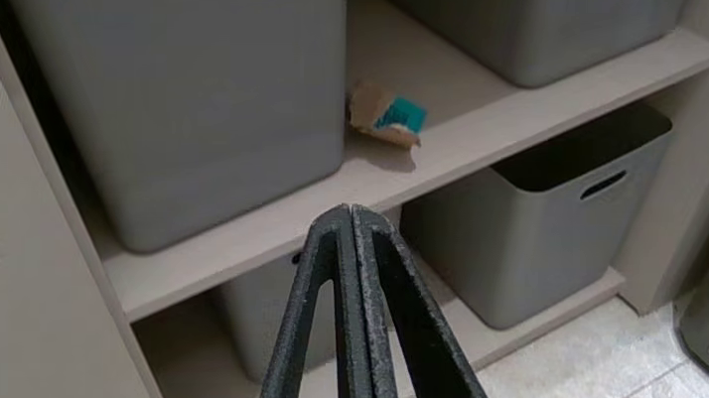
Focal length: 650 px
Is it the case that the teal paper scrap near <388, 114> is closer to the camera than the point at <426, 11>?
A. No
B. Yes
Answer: B.
